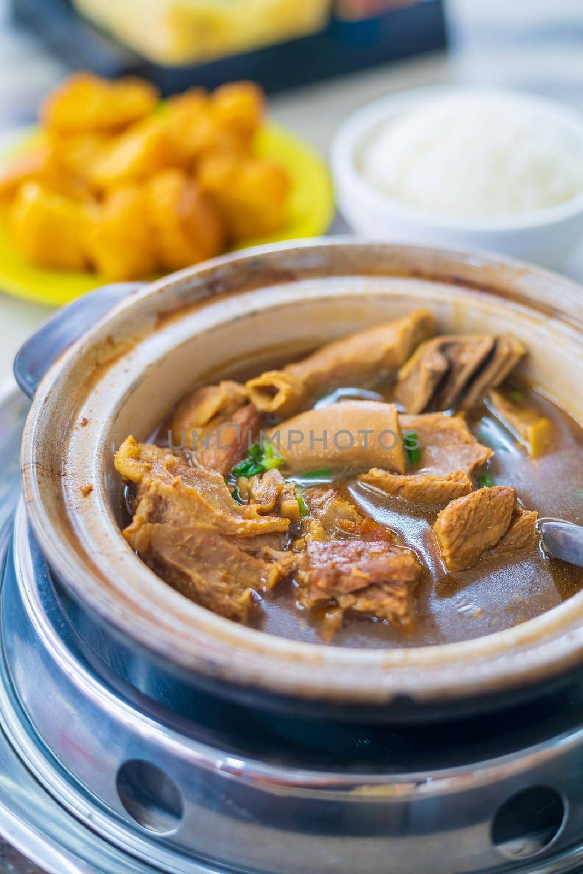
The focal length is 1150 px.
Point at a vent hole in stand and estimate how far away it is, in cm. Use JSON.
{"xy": [528, 821], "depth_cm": 32.0}
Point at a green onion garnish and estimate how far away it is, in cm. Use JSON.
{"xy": [258, 461], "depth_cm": 38.2}
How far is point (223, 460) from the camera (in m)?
0.376
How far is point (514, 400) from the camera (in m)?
0.406
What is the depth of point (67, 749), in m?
0.328
